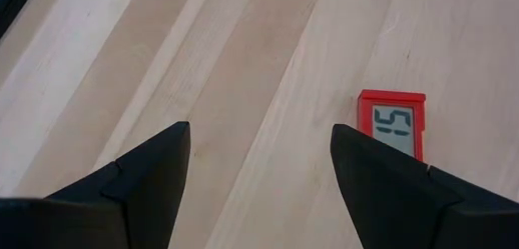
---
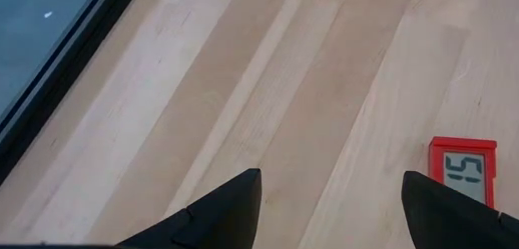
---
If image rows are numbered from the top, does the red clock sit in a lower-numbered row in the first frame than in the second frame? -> yes
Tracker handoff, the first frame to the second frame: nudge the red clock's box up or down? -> down
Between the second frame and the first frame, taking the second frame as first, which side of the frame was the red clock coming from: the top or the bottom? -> the bottom
